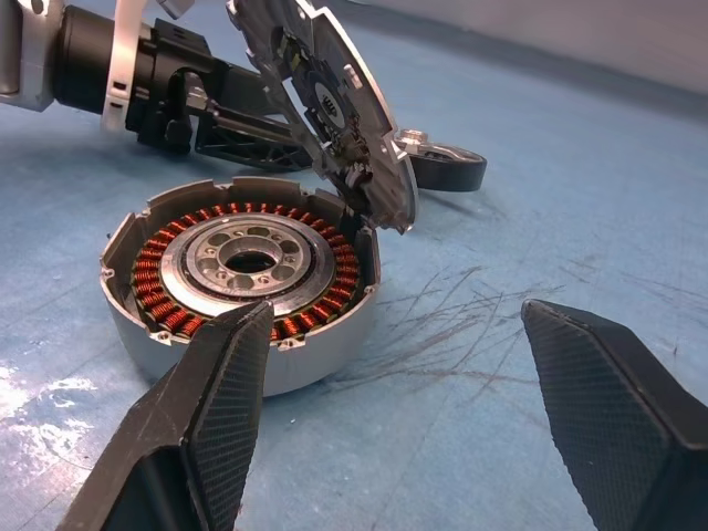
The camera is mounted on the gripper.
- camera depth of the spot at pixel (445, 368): 6.5 in
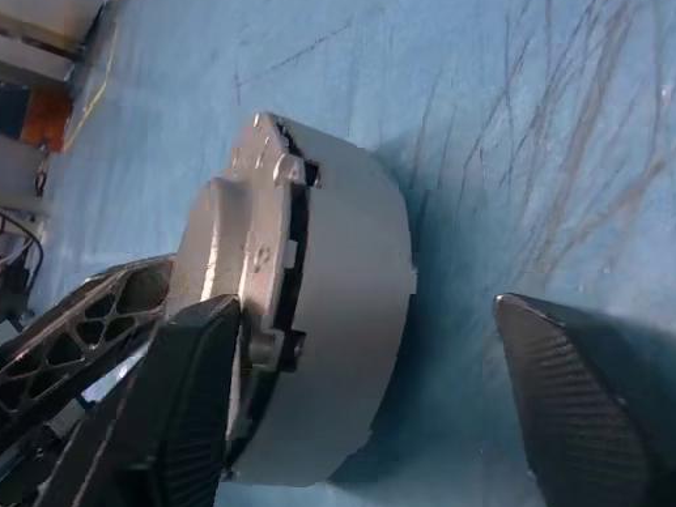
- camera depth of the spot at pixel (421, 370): 4.8 in
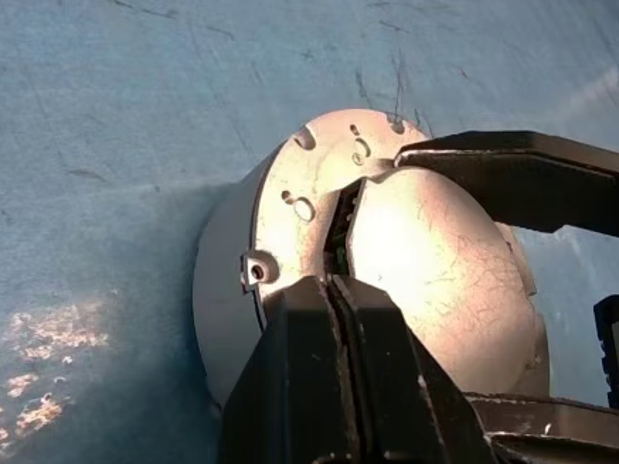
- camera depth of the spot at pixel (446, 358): 4.7 in
